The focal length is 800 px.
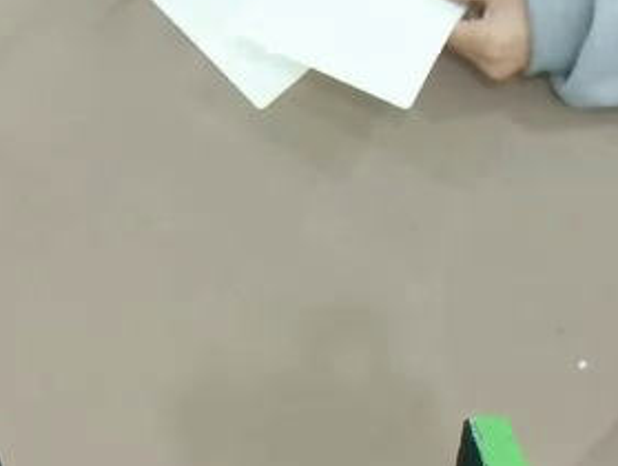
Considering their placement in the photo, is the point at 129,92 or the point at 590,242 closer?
the point at 590,242

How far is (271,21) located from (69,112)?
0.168m

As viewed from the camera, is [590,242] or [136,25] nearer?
[590,242]

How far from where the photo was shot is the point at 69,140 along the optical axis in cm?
58.9

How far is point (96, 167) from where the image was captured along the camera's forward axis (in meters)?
0.584

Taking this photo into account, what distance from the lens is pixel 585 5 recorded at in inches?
20.46

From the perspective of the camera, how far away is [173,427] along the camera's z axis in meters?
0.546

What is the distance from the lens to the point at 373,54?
0.541 meters

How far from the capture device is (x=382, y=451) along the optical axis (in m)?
0.536

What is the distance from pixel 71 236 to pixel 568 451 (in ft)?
1.272

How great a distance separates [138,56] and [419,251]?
0.258 meters

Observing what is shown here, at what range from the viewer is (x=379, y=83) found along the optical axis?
20.88 inches

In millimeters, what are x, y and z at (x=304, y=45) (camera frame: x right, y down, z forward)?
(-3, -132, 559)

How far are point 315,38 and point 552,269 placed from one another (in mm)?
233

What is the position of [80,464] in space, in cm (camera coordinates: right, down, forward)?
(-16.3, 16.5, 54.4)

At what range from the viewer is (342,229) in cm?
56.7

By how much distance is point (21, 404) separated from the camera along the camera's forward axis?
1.816 ft

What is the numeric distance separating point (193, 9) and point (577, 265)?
0.345 m

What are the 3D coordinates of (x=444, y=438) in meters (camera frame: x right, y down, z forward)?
(0.093, 0.140, 0.535)

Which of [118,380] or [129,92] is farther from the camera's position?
[129,92]

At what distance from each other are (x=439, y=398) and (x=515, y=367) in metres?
0.057
